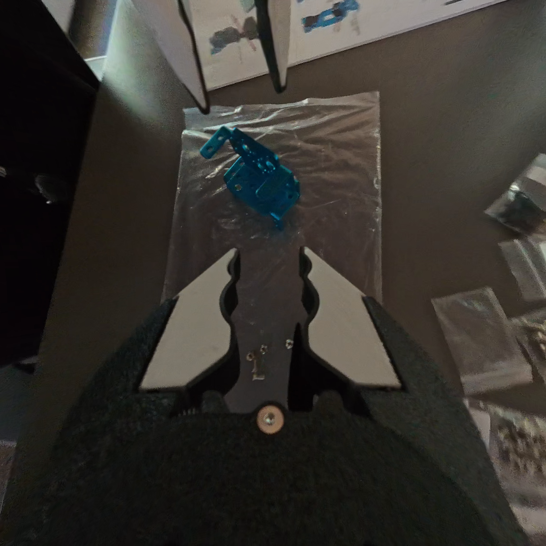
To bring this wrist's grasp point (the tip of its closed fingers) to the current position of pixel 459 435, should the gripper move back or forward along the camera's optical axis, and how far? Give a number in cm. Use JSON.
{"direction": "back", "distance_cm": 10.0}

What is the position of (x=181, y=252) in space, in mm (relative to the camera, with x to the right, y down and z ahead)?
(-80, -18, 200)

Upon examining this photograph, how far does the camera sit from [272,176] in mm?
157

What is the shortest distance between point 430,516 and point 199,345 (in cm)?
6.4

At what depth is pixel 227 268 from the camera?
0.365 feet

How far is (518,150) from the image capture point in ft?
0.552

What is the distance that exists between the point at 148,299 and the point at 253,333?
0.098m

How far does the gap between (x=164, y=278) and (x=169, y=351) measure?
14.3 centimetres

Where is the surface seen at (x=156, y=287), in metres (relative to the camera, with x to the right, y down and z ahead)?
(-0.101, 0.013, 0.198)

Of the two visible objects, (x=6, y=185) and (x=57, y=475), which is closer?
(x=57, y=475)

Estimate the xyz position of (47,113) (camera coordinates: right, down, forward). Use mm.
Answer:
(-204, -144, 207)

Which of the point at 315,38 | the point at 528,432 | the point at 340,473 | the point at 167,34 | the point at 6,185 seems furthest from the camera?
the point at 315,38

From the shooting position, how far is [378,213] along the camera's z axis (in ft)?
0.583

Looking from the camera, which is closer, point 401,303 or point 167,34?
point 167,34

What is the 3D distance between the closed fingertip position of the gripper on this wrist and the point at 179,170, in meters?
0.137

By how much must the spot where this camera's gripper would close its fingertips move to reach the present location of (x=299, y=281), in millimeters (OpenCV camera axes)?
(21, 22, 26)

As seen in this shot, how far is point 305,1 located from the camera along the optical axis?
0.226m

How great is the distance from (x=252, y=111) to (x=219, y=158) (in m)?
0.055

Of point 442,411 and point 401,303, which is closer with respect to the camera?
point 442,411

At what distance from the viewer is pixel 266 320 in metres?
0.177

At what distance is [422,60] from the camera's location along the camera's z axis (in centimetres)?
19.5

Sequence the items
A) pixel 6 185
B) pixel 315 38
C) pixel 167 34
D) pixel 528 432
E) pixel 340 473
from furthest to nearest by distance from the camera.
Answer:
pixel 315 38, pixel 6 185, pixel 528 432, pixel 167 34, pixel 340 473

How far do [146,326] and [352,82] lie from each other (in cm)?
25.1

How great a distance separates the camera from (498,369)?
145 millimetres

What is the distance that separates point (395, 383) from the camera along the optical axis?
0.063 m

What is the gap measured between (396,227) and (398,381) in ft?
0.462

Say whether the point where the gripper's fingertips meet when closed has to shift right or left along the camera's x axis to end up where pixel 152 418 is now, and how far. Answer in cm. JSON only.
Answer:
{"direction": "left", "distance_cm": 2.8}
